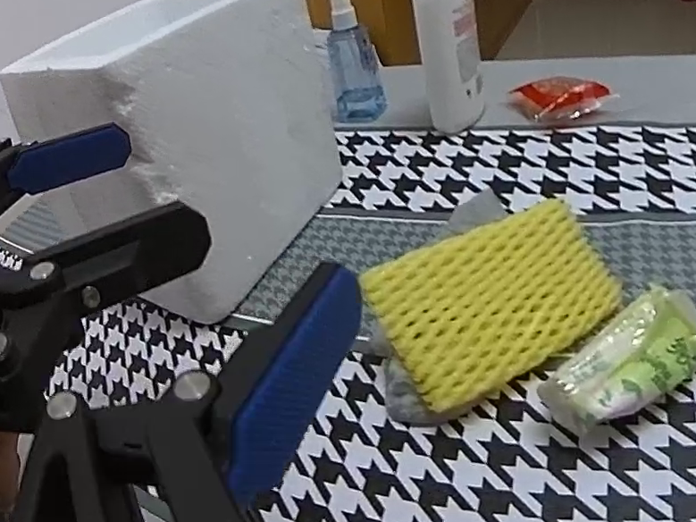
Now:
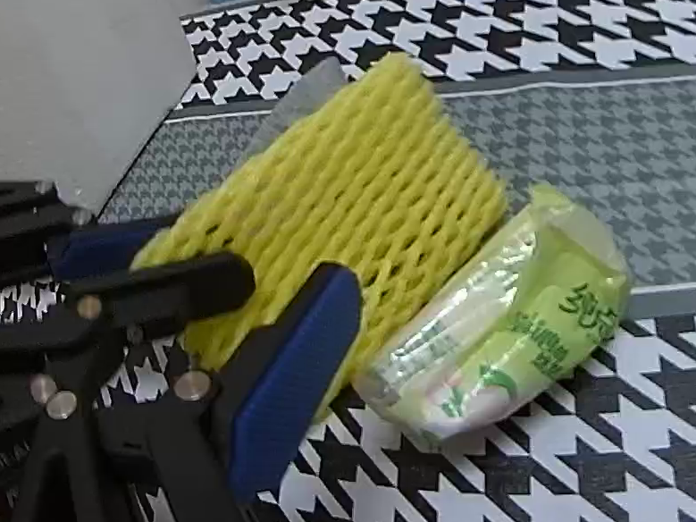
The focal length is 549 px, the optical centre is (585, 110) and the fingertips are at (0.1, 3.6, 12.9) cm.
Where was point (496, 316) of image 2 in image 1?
[630, 352]
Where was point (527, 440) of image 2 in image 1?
[636, 438]
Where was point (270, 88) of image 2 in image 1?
[416, 203]
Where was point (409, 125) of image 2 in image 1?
[561, 242]
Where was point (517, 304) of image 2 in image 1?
[643, 346]
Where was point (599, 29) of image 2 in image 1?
[677, 183]
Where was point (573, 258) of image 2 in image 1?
[676, 321]
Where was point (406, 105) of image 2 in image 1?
[558, 227]
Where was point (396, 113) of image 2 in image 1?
[550, 230]
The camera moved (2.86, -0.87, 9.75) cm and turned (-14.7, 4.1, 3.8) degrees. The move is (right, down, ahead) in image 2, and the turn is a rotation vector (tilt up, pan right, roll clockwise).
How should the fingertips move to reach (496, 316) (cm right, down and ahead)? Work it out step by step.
Same point in image 1: (630, 352)
Lens distortion: too large to triangulate
Estimated depth ~ 12.2 cm
Right of the camera ~ -2.1 cm
Down from the camera ~ 4.9 cm
From the fingertips = (right, down, depth) - fingertips = (-2.1, 4.9, 12.2) - (0.1, 3.6, 12.9) = (-2.2, 1.3, -0.7) cm
Between the fingers? maybe
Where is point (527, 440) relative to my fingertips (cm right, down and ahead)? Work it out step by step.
Same point in image 1: (636, 438)
Lens distortion: too large to triangulate
Estimated depth ~ 12.6 cm
Right of the camera ~ -1.5 cm
Down from the camera ~ 8.7 cm
From the fingertips = (right, down, depth) - fingertips = (-1.5, 8.7, 12.6) - (0.1, 3.6, 12.9) = (-1.6, 5.1, -0.3) cm
Between the fingers? no
